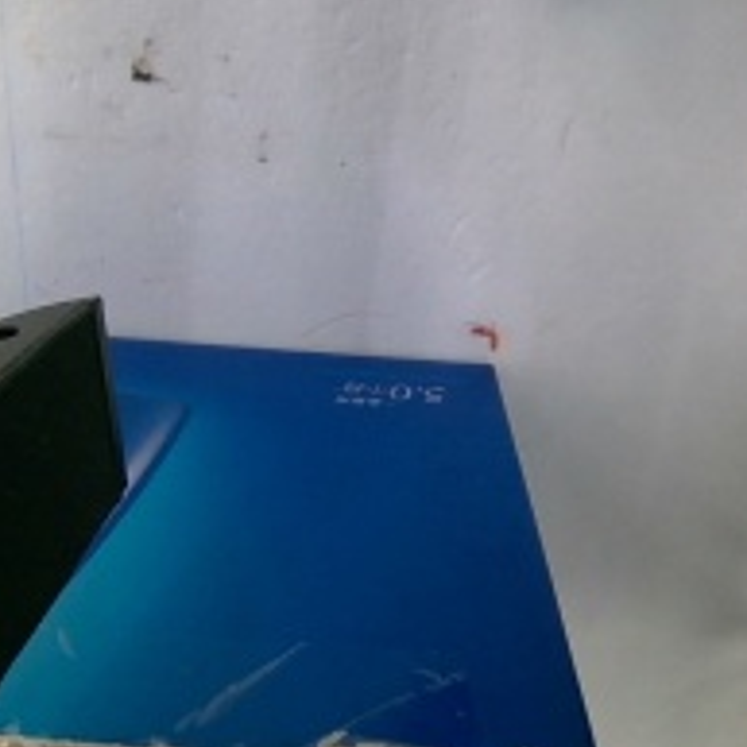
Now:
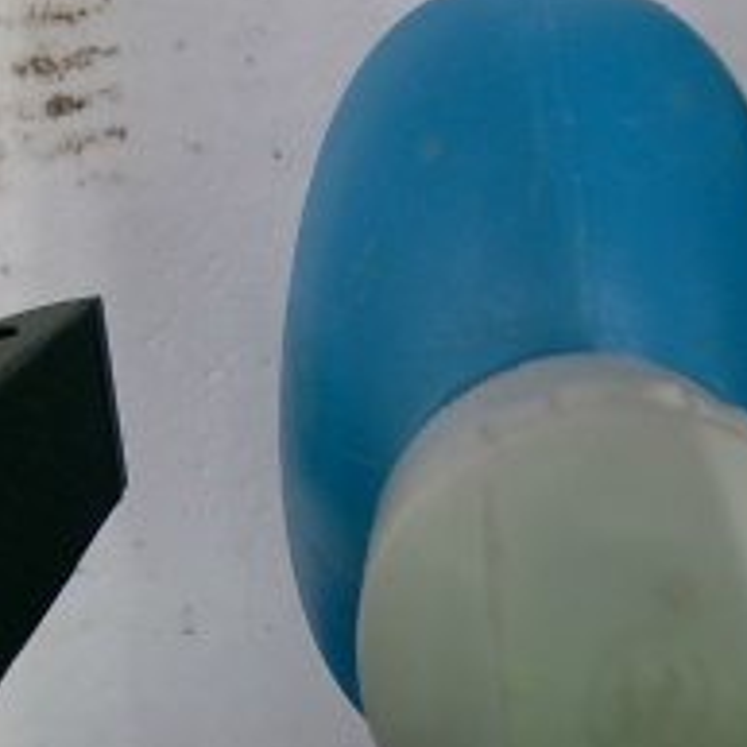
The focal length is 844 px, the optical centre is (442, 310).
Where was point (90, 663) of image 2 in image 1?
[161, 180]
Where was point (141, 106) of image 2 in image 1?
out of view
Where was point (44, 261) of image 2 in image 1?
out of view
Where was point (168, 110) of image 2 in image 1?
out of view
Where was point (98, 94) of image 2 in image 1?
out of view
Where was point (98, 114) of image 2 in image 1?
out of view
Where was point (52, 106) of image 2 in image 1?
out of view
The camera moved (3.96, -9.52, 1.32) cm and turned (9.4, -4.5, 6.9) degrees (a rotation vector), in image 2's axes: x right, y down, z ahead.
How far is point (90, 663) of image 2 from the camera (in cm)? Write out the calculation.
Match in image 1: (161, 180)
Lens distortion: small
Corrected for the turn = (161, 180) rotated by (-9.4, 4.5, -6.9) degrees = (230, 350)
Shift in y = 350 - 663 = -313 px
Pixels from centre = 350 - 310 = 40 px
Depth = (focal length * move down - pixels from centre * move ahead) / shift = (844 * (-9.52) - 40 * 1.32) / (-313) = (-8034.88 - 52.8) / (-313) = -8087.68 / (-313) = 25.8 cm
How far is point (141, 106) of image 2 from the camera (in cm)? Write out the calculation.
Match in image 1: out of view, so can't triangulate
Depth by eye: about 22.8 cm
